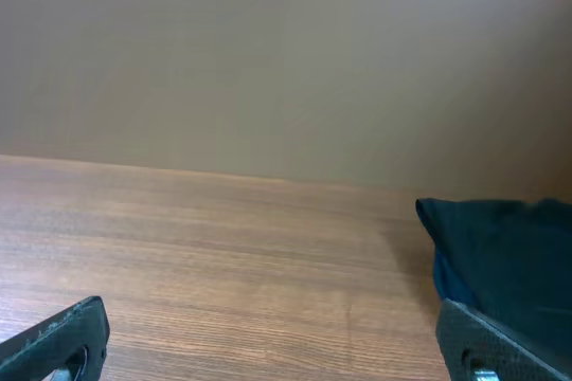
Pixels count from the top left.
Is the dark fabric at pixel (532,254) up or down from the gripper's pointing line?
down
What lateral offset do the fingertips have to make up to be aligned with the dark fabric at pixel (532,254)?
right by 265 mm
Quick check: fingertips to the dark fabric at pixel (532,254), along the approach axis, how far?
230 mm
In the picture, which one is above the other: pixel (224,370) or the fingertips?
the fingertips
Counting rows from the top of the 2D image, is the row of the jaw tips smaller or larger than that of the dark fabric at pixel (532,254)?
larger
